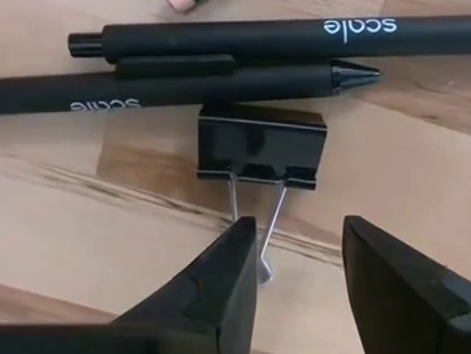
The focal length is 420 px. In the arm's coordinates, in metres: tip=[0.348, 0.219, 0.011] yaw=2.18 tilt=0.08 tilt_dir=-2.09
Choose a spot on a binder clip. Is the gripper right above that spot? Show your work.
Binder clip: at (259, 141)
Going straight down, the gripper lands at: (303, 205)
Error right in the image ≈ -0.013 m
Error up in the image ≈ 0.022 m
Image right, in the arm's axes = (cos(yaw), sin(yaw)) = (cos(2.18), sin(2.18)) = (-0.572, 0.820)
Image up, in the arm's axes = (-sin(yaw), cos(yaw)) = (-0.820, -0.572)
Move = error right × image right + error up × image up = -0.013 × (-0.572, 0.820) + 0.022 × (-0.820, -0.572) = (-0.011, -0.023) m
New position = tip + move = (0.348, 0.219) + (-0.011, -0.023) = (0.337, 0.196) m
Length of the move = √((-0.011)² + (-0.023)²) = 0.025 m
Lined up (within 0.02 m)? 0.025 ≥ 0.02, so no
